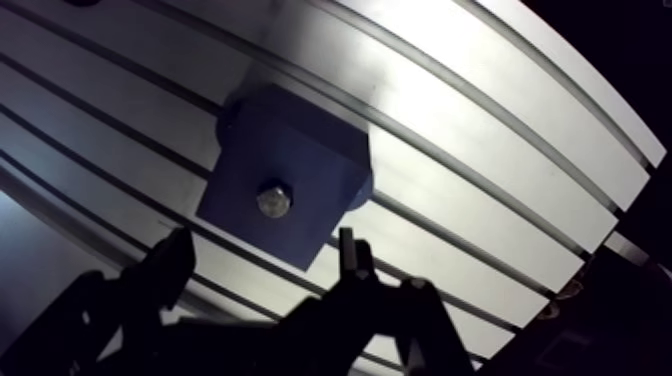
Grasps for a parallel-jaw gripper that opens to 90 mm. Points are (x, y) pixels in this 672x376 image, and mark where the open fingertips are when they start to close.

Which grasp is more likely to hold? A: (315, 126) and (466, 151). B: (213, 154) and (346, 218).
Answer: B

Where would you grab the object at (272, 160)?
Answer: [[217, 143], [351, 213]]

